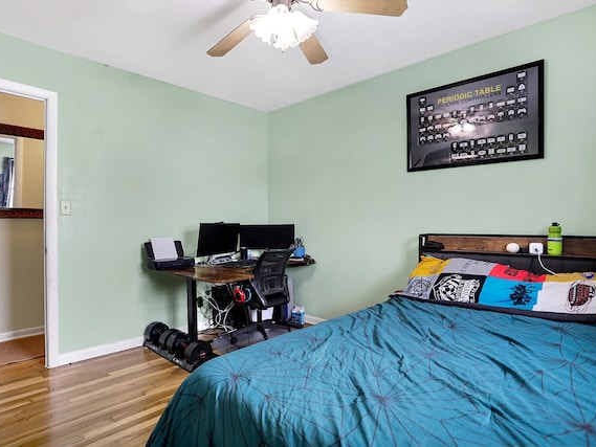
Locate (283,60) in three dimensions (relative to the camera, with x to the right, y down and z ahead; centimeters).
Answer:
(-13, -139, 296)

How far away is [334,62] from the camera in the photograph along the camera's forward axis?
3.00 m

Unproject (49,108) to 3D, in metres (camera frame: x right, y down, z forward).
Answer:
(-1.96, -0.91, 2.71)

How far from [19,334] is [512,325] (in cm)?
426

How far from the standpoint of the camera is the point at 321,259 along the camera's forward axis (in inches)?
149

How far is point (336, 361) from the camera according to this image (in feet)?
4.41

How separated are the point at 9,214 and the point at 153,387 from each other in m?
2.43

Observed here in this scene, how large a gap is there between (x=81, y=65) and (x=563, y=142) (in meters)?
3.67

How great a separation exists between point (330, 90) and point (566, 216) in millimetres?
2371

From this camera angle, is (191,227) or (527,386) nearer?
(527,386)

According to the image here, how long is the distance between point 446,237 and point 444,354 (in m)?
1.56

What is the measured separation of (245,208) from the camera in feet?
13.4

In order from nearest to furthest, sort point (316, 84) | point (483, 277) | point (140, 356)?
point (483, 277)
point (140, 356)
point (316, 84)

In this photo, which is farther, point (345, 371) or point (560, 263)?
point (560, 263)

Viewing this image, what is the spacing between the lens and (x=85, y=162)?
9.43 feet

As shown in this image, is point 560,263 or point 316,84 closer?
point 560,263

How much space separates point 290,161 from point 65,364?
2896 millimetres

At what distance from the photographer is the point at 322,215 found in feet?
12.4

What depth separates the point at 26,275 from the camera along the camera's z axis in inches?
138

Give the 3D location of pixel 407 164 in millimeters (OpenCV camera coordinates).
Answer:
(964, -515, 3079)

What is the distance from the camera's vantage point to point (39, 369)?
2654 mm

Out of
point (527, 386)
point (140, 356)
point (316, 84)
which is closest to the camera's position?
point (527, 386)

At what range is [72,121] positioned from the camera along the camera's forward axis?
110 inches
